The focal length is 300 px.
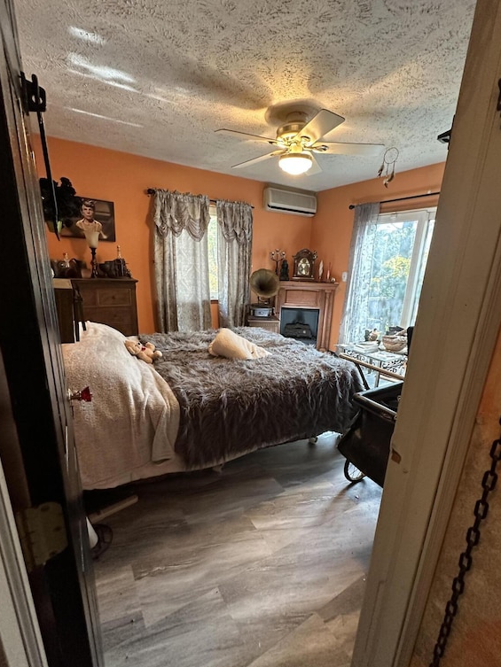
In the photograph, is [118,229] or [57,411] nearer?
[57,411]

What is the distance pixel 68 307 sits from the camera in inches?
42.0

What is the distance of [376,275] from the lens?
3.97m

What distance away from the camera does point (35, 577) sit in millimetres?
462

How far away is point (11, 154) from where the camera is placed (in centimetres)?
37

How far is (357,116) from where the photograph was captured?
2.40m

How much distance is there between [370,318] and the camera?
4102 millimetres

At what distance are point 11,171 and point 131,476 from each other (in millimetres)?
1614

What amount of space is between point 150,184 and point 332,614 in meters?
4.13

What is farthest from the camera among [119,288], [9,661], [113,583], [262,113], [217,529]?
[119,288]

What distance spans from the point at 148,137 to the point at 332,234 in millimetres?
2692

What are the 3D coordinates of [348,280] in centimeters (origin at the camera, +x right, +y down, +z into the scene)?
(136, -71, 417)

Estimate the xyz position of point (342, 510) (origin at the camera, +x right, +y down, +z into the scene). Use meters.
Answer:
(0.57, 1.09, 1.77)

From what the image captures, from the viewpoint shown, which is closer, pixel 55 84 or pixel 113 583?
pixel 113 583

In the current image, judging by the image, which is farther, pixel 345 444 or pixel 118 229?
pixel 118 229

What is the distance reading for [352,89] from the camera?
79.9 inches

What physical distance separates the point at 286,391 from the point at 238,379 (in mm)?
327

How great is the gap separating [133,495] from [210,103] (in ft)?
8.84

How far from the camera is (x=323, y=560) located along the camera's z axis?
57.8 inches

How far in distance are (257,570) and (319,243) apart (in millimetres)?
4376

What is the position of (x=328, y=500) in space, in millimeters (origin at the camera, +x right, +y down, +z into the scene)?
(500, 1068, 1857)

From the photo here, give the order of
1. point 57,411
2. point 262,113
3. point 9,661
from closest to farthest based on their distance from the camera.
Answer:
1. point 9,661
2. point 57,411
3. point 262,113

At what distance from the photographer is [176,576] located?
137 cm
